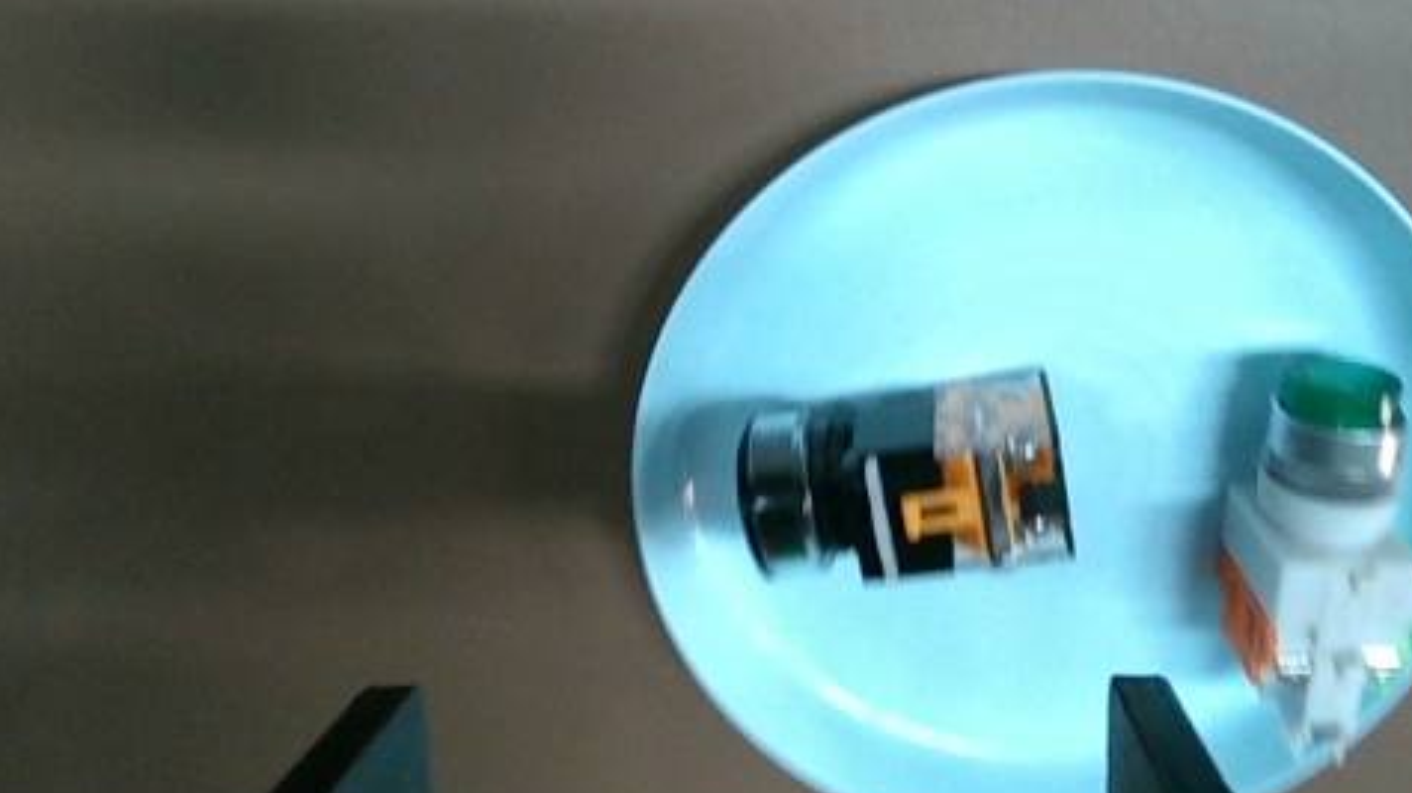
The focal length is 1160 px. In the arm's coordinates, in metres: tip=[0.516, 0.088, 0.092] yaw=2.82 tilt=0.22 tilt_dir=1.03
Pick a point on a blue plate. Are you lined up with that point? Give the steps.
Blue plate: pixel (1140, 236)
Spot straight below the gripper: (814, 466)
Offset right in the picture: about 0.068 m
Offset up in the picture: about 0.040 m
Picture right, in the arm's axes = (cos(yaw), sin(yaw)) = (cos(2.82), sin(2.82)) = (-0.949, 0.316)
Picture up, in the arm's axes = (-sin(yaw), cos(yaw)) = (-0.316, -0.949)
Move = offset right * picture right + offset up * picture up = 0.068 * (-0.949, 0.316) + 0.040 * (-0.316, -0.949) = (-0.077, -0.016) m
New position = tip + move = (0.516, 0.088) + (-0.077, -0.016) = (0.439, 0.072) m
Length of the move = sqrt((-0.077)^2 + (-0.016)^2) = 0.079 m
Lined up (within 0.02 m)? 0.079 >= 0.02, so no
